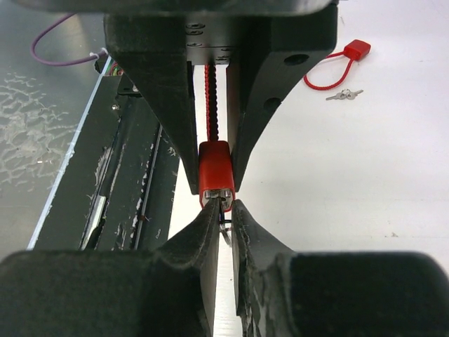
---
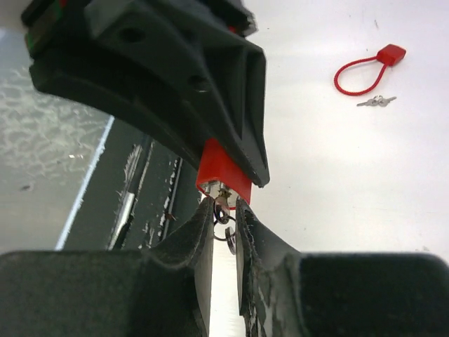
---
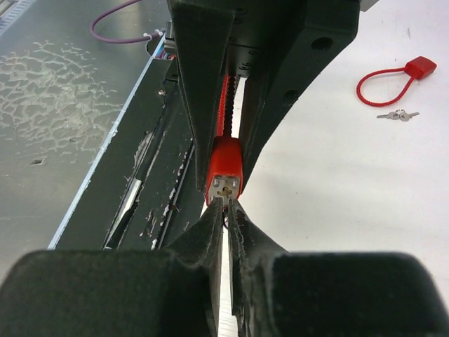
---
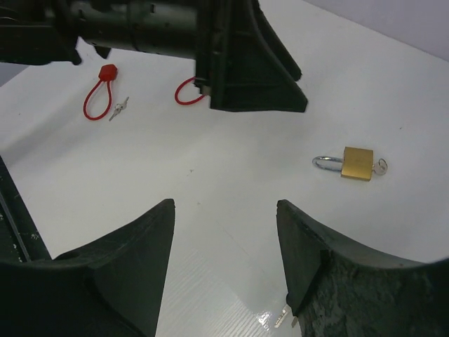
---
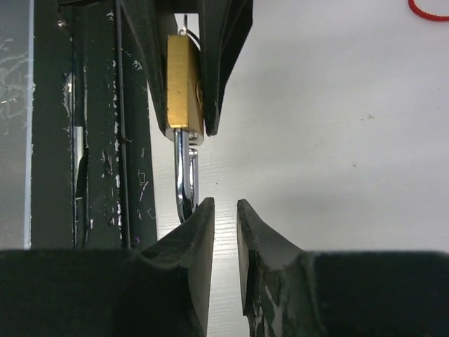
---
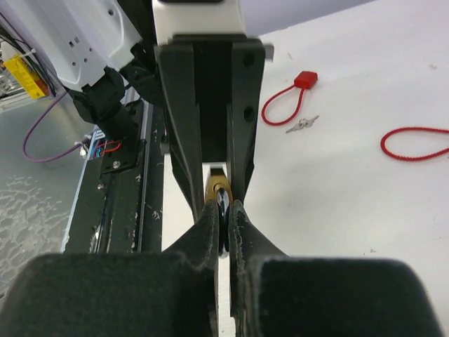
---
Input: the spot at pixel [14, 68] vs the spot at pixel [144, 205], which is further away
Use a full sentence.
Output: Of the spot at pixel [14, 68] and the spot at pixel [144, 205], the one with the larger depth is the spot at pixel [14, 68].
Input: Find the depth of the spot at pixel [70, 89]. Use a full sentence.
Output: Measured from the camera, the spot at pixel [70, 89] is 0.435 metres away.
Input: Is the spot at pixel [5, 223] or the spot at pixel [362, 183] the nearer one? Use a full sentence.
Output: From the camera's viewpoint, the closer of the spot at pixel [5, 223] and the spot at pixel [362, 183] is the spot at pixel [362, 183].
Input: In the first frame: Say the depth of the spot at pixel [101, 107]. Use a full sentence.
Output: The z-distance from the camera to the spot at pixel [101, 107] is 0.450 metres.
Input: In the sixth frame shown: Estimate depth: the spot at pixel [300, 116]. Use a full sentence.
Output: The distance between the camera and the spot at pixel [300, 116] comes out to 0.476 metres.
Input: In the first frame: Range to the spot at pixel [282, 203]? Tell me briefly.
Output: The depth of the spot at pixel [282, 203] is 0.348 metres.
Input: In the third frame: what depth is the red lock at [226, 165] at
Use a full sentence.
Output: Seen from the camera, the red lock at [226, 165] lies at a depth of 0.149 metres.
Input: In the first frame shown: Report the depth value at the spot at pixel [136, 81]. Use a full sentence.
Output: The spot at pixel [136, 81] has a depth from the camera of 0.091 metres.
